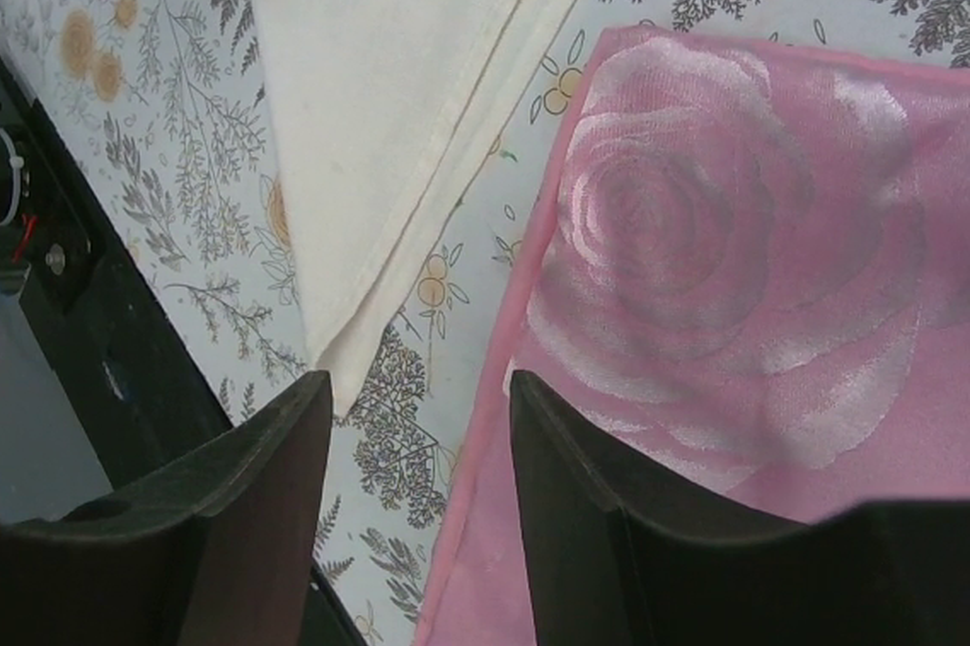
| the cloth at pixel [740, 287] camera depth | 18.5 cm |
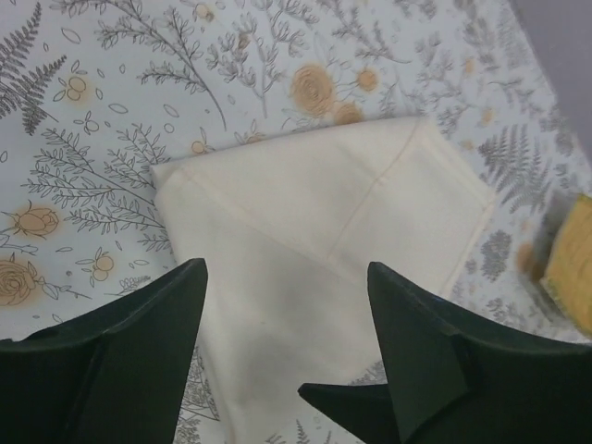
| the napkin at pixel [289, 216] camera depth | 28.2 cm |
